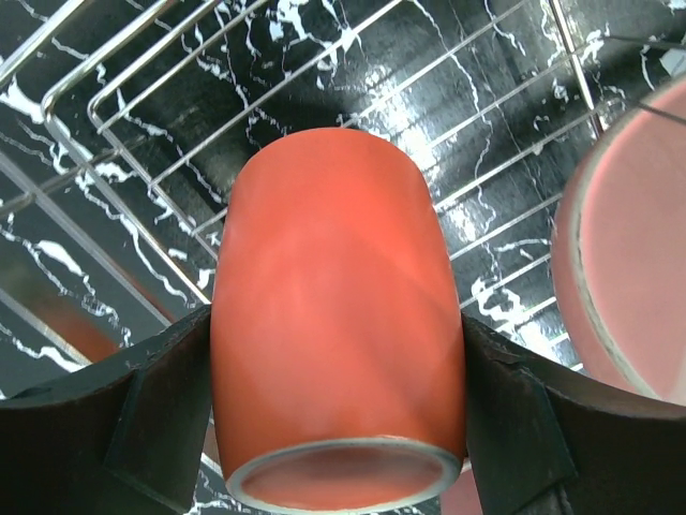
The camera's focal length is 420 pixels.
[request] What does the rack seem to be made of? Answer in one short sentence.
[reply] It seems to be made of shiny metal wire.
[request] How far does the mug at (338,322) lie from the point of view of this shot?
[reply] 9.4 centimeters
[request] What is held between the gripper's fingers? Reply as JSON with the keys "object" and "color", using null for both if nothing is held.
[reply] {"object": "cup", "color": "orange-red"}
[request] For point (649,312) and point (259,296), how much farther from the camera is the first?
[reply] 4.6 centimeters
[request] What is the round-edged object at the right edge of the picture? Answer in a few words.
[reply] Pink bowl or cup
